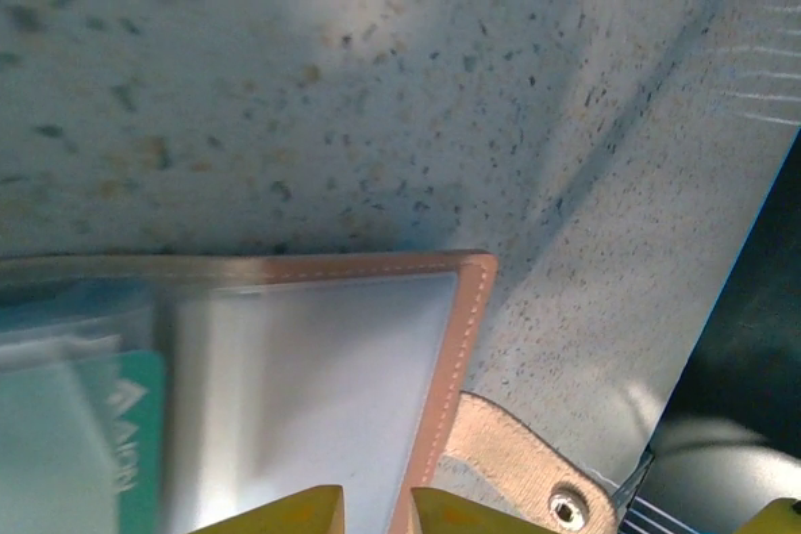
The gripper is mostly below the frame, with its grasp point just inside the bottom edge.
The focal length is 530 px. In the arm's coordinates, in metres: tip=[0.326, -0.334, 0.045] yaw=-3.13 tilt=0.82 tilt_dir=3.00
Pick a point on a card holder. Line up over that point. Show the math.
Card holder: pixel (316, 372)
Where the gripper would land: (303, 455)
Gap right in the image ≈ 0.005 m
Gap up in the image ≈ 0.018 m
Image right, in the arm's axes = (cos(yaw), sin(yaw)) = (cos(-3.13), sin(-3.13)) = (-1.000, -0.012)
Image up, in the arm's axes = (-sin(yaw), cos(yaw)) = (0.012, -1.000)
Move = gap right × image right + gap up × image up = 0.005 × (-1.000, -0.012) + 0.018 × (0.012, -1.000) = (-0.005, -0.018) m
New position = tip + move = (0.326, -0.334) + (-0.005, -0.018) = (0.321, -0.352) m
Distance to move = √((-0.005)² + (-0.018)²) = 0.019 m
Already lined up (within 0.02 m)? 0.019 < 0.02, so yes
